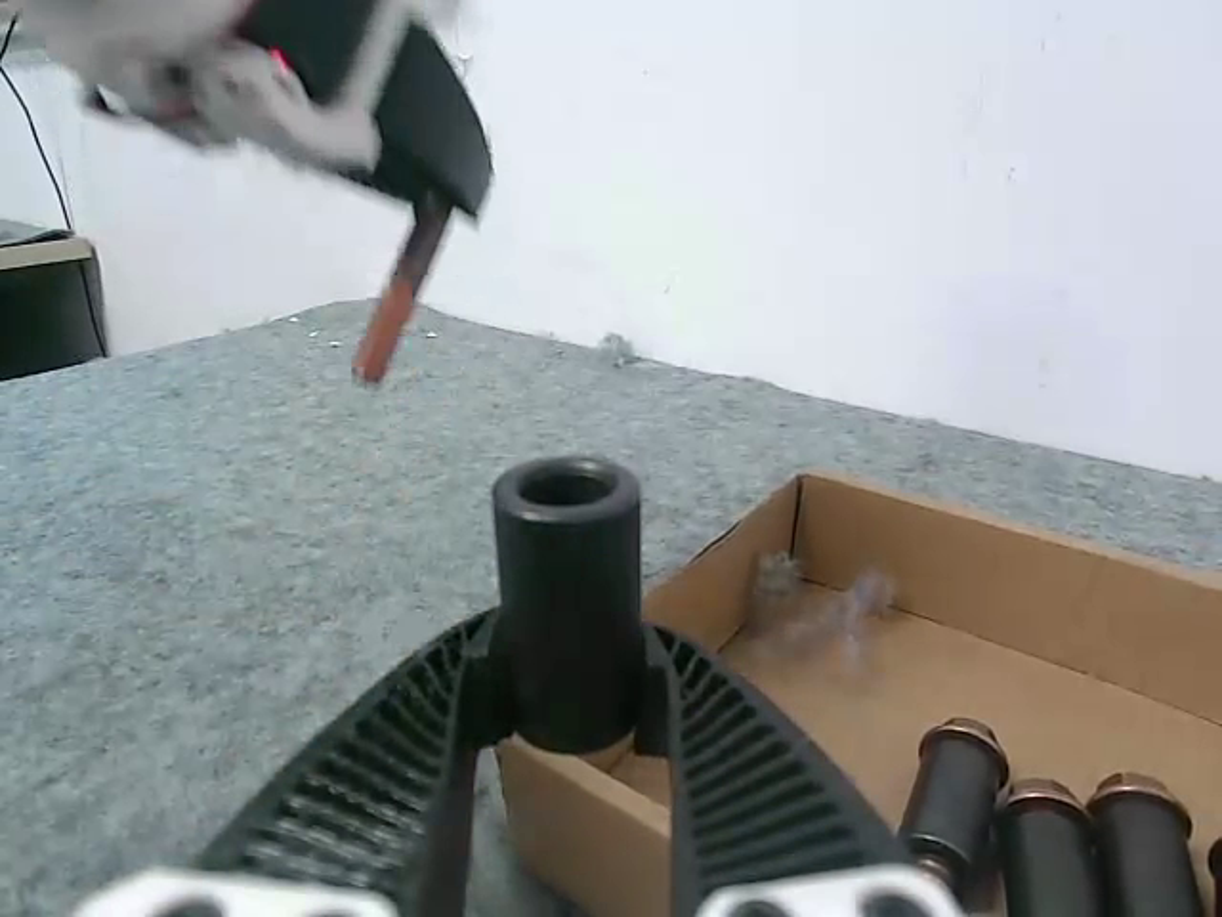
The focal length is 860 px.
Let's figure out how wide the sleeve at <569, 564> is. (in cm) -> Edge to edge, the sleeve at <569, 564> spans 1.8 centimetres.
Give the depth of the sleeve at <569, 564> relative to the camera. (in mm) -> Measured from the camera, the sleeve at <569, 564> is 102 millimetres away.
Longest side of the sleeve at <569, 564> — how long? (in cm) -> At full length, the sleeve at <569, 564> measures close to 4.0 centimetres.
